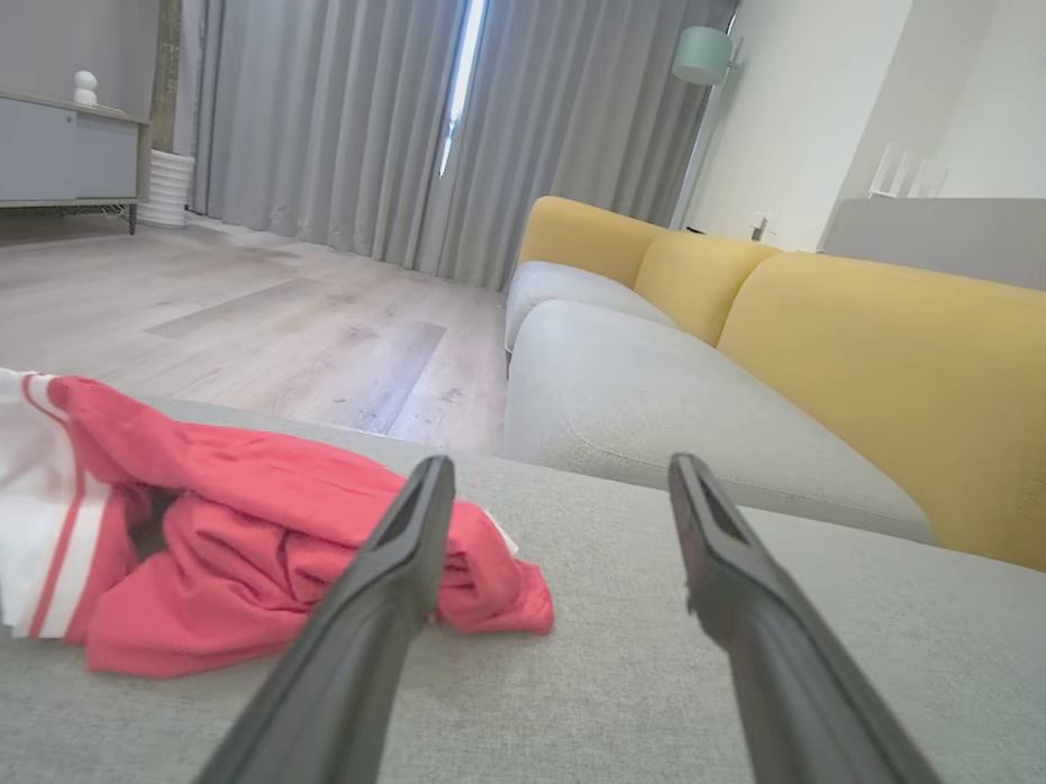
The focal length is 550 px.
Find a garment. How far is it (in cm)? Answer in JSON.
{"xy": [25, 464], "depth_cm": 23.4}
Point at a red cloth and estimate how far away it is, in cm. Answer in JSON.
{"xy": [184, 613], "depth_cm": 20.0}
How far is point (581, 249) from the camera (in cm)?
281.1
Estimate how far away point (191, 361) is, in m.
1.353
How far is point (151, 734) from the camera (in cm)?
17.8
